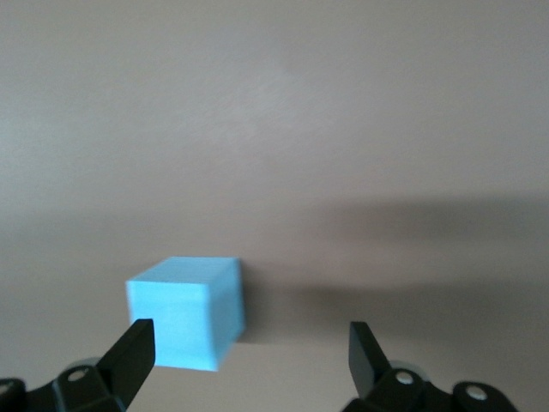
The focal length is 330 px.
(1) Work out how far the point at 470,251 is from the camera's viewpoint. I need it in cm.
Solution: About 22.3 centimeters.
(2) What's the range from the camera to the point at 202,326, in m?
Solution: I'd say 0.206 meters.
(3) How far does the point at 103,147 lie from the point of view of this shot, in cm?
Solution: Around 27.1 centimeters.
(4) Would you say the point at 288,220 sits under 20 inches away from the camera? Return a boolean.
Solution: True
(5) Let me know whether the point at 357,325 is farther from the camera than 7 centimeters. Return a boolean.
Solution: True
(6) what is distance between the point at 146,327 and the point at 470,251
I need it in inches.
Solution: 8.1 inches
